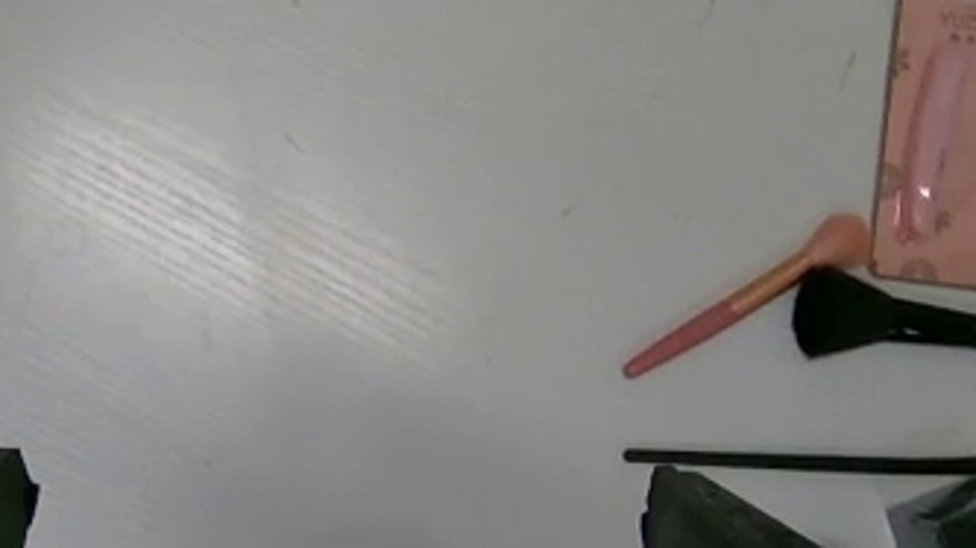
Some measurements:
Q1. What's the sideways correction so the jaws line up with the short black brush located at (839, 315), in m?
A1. 0.198 m to the right.

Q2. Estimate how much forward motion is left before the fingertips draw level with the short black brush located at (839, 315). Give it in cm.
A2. 23.7 cm.

